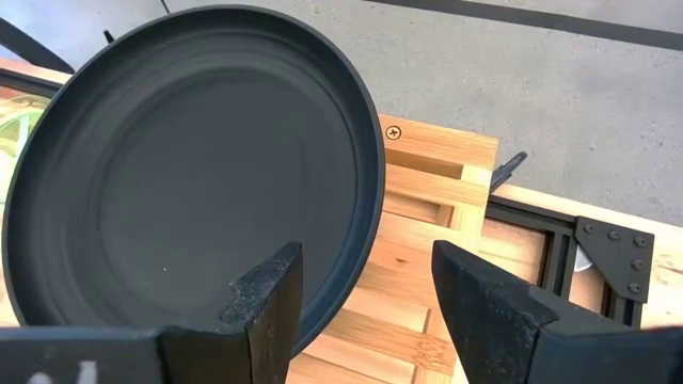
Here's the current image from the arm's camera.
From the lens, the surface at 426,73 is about 134.7 centimeters away.
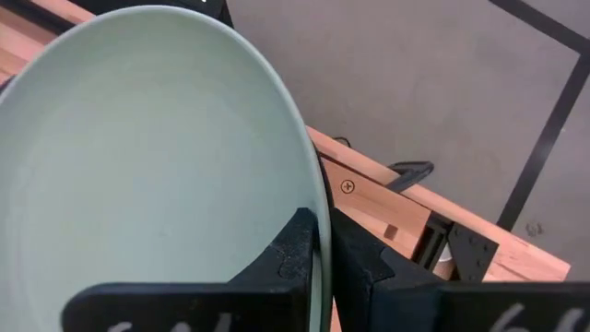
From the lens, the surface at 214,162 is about 14.4 centimeters away.
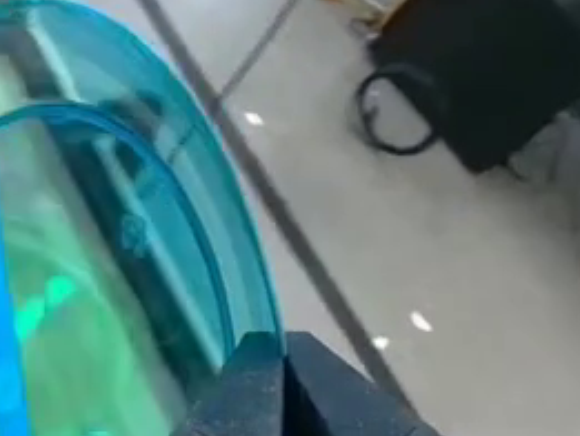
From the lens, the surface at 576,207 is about 275.0 centimeters away.
